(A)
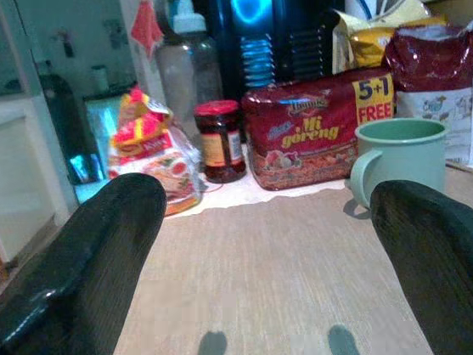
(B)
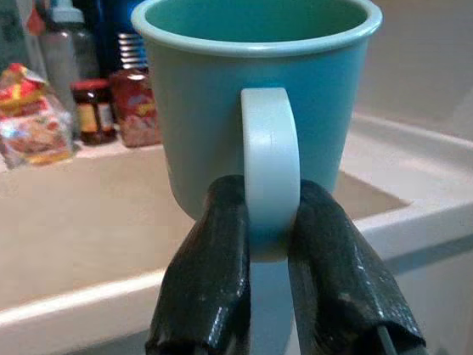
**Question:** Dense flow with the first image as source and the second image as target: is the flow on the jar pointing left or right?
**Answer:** left

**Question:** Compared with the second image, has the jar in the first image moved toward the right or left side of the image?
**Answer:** right

